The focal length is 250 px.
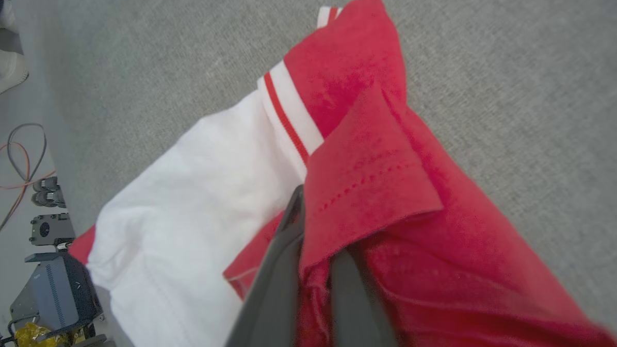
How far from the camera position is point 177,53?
14.2cm

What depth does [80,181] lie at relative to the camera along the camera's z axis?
16.5 centimetres

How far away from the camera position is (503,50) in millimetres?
99

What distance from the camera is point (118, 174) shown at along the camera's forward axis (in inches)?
5.96

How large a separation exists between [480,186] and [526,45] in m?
0.06

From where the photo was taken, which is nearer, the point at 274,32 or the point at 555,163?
the point at 555,163

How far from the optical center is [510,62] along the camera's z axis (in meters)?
0.10

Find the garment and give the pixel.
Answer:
[372,179]

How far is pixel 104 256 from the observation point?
11.7 cm

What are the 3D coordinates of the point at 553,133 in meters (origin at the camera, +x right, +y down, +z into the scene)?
(0.092, -0.015, 0.092)

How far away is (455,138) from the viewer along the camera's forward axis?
0.10 metres

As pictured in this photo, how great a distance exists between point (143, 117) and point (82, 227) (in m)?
0.09

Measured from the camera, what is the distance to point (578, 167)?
8.9 centimetres

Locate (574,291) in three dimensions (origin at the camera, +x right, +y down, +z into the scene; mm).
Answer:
(93, 41, 85)

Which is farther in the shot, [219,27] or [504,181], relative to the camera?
[219,27]

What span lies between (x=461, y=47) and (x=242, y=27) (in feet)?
0.35

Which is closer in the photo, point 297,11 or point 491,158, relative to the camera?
point 491,158

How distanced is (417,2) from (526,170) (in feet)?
0.27
